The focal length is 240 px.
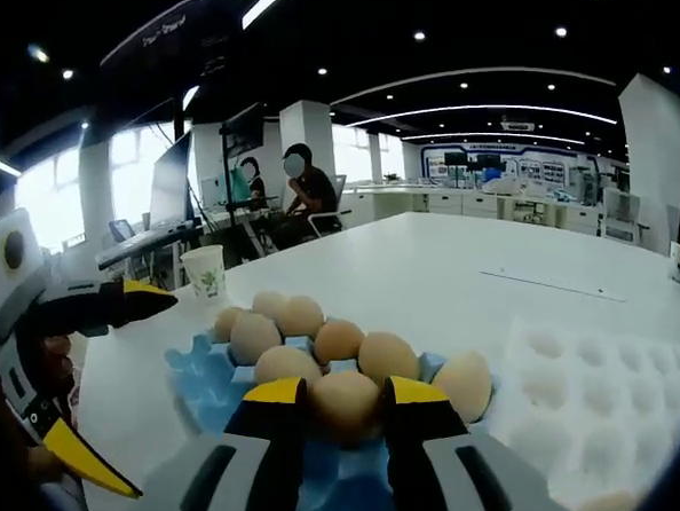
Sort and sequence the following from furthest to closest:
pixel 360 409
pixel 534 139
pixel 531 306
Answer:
pixel 534 139
pixel 531 306
pixel 360 409

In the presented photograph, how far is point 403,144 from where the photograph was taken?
19.293 feet

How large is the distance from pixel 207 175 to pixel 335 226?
339.5 cm

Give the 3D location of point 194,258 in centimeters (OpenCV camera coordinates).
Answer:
(-20.9, 0.2, 30.0)

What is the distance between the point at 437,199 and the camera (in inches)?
97.65

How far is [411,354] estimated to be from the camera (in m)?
0.136

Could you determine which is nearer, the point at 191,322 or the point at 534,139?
the point at 191,322

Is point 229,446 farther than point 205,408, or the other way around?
point 205,408

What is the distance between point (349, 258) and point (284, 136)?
175.61 inches

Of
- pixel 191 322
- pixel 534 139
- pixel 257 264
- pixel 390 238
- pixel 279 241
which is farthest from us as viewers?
pixel 534 139

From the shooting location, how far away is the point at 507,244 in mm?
475

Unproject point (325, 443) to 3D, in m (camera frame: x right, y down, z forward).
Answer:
(-0.007, 0.089, 0.089)

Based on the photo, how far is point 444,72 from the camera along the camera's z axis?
2754 millimetres

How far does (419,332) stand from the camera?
0.758 feet

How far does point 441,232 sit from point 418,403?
636 mm

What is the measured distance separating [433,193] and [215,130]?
167.14 inches

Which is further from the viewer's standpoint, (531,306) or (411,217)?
(411,217)

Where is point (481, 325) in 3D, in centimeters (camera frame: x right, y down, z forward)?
(15.3, 7.5, 22.2)

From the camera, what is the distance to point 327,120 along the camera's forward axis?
4199mm

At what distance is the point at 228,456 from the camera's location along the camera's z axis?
4.3 centimetres

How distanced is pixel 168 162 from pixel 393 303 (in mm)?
688

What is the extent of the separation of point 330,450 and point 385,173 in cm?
633.2

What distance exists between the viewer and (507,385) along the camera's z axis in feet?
0.349
